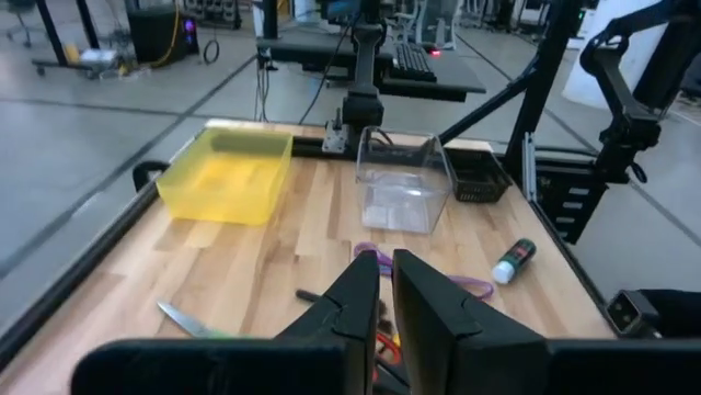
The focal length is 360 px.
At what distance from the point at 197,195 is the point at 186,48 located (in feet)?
15.734

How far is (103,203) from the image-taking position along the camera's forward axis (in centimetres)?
201.1

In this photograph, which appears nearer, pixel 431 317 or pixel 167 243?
pixel 431 317

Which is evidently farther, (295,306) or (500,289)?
(500,289)

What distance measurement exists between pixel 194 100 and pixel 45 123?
117.4 cm

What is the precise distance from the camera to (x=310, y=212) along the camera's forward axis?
0.647 m

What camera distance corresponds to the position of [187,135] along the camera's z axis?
9.257 ft

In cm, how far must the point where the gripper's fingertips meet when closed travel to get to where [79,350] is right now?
45.6

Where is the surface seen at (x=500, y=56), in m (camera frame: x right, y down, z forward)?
(1.917, -1.886, 4.613)

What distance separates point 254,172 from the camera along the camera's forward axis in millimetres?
740

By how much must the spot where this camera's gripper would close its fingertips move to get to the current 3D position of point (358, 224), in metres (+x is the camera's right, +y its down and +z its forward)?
(-0.001, 0.023, 0.520)

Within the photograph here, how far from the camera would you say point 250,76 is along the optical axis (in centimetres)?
422.5

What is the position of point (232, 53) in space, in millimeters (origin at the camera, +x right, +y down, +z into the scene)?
(-1708, -2082, 4986)

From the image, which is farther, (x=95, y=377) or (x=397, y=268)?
(x=397, y=268)

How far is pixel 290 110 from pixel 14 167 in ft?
6.519

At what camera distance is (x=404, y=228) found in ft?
2.031

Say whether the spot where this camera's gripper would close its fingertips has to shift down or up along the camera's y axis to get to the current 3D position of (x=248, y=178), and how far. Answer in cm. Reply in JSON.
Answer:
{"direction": "up", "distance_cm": 6.5}

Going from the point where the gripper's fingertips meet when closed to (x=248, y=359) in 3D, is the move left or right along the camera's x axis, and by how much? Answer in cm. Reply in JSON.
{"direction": "left", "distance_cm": 2.1}

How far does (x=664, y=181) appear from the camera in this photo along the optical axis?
2.606 metres

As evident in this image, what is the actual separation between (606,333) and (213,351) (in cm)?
58.3

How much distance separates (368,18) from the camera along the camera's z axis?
2.717 ft

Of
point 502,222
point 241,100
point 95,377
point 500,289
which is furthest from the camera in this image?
point 241,100

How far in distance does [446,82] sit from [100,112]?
3.168 meters

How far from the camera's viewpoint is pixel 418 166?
808 millimetres

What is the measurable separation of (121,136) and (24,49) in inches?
113.99

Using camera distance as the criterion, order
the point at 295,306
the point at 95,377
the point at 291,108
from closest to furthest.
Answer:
the point at 95,377 → the point at 295,306 → the point at 291,108

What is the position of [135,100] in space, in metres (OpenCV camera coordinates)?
(-2.070, -0.951, 3.334)
